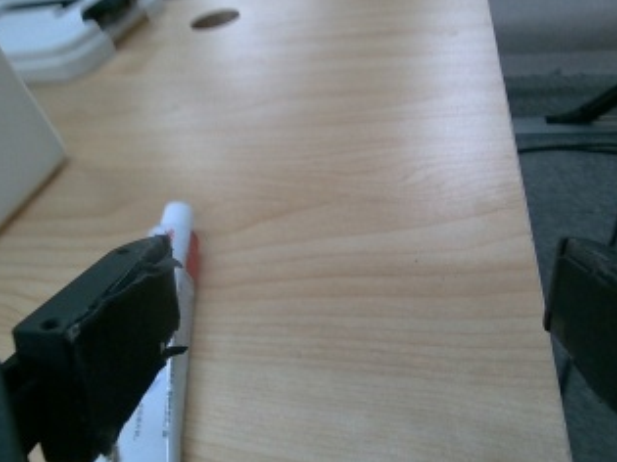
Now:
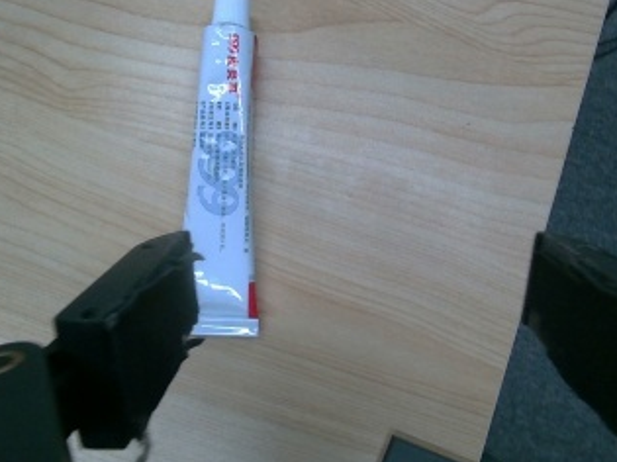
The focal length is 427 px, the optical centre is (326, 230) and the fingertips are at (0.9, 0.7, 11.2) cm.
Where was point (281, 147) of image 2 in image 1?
[222, 324]
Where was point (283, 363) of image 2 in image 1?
out of view
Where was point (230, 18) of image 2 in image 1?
[172, 222]
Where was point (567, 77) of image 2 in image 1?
[502, 202]
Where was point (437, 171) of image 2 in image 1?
[395, 311]
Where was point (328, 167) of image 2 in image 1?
[271, 333]
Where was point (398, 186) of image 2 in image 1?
[353, 337]
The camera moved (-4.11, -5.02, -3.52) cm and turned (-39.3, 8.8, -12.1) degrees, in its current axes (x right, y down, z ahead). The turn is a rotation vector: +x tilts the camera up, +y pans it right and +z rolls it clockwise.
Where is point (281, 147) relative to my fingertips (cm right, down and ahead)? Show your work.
In image 1: (222, 324)
Lens distortion: small
With the camera's turn undone = (222, 324) rotated by (39.3, -8.8, 12.1) degrees = (145, -27)
Shift in y = -27 - 147 = -174 px
Pixels from centre = -27 - 230 = -257 px
Depth = (focal length · move down - pixels from centre · move ahead) / shift = (427 · (-5.02) - (-257) · (-3.52)) / (-174) = (-2143.54 - 904.64) / (-174) = -3048.18 / (-174) = 17.5 cm
Right of the camera = (x - centre x) · depth / focal length = (281 - 326) · 17.5 / 427 = -1.8 cm
Down from the camera = (y - centre y) · depth / focal length = (147 - 230) · 17.5 / 427 = -3.4 cm
Offset = (right, down, depth) - fingertips = (-1.8, -3.4, 17.5) - (0.9, 0.7, 11.2) = (-2.7, -4.1, 6.3) cm
Between the fingers? no
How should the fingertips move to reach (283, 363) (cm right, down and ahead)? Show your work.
In image 1: out of view, so can't triangulate
Estimated depth ≈ 16.7 cm
Right of the camera = (x - centre x) · depth / focal length = (283 - 326) · 16.7 / 427 = -1.7 cm
Down from the camera = (y - centre y) · depth / focal length = (363 - 230) · 16.7 / 427 = 5.2 cm
Offset = (right, down, depth) - fingertips = (-1.7, 5.2, 16.7) - (0.9, 0.7, 11.2) = (-2.6, 4.5, 5.5) cm
Between the fingers? no
